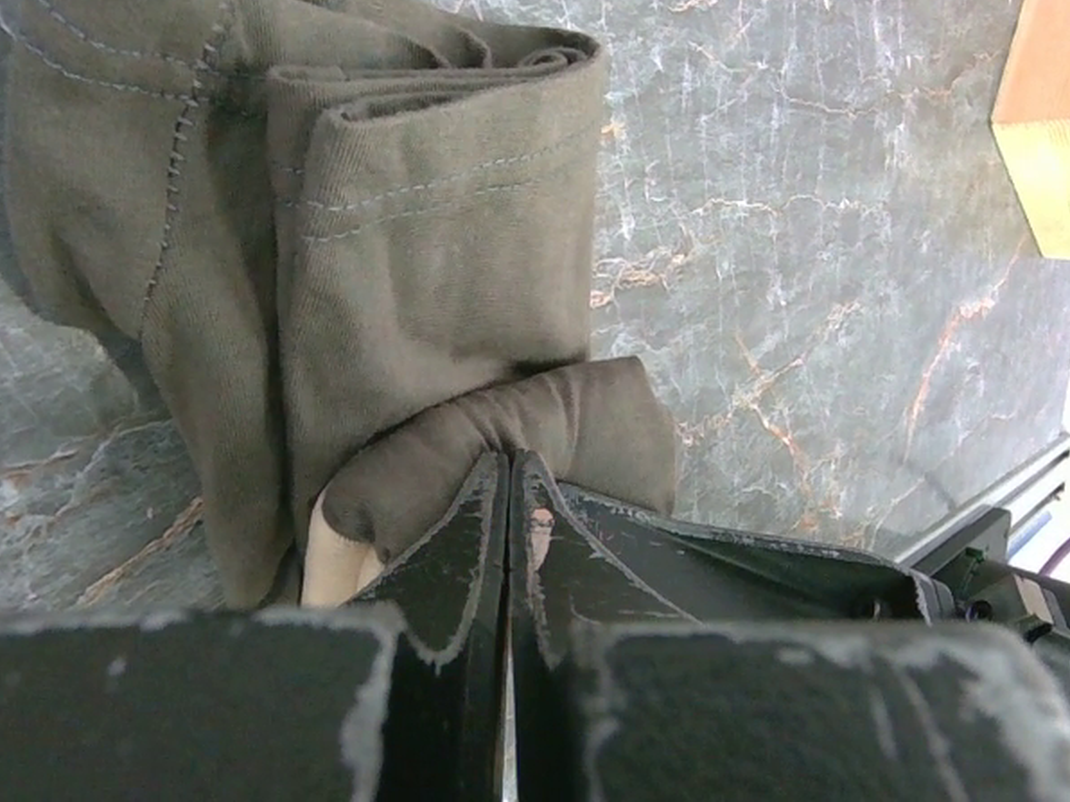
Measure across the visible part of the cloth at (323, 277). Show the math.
Physical span: about 10.0 cm
Edges: (20, 257), (588, 295)
Span in the image = sqrt((588 - 20)^2 + (295 - 257)^2) = 569 px
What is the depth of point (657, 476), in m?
0.171
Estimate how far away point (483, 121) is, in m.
0.127
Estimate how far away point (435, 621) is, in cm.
7.5
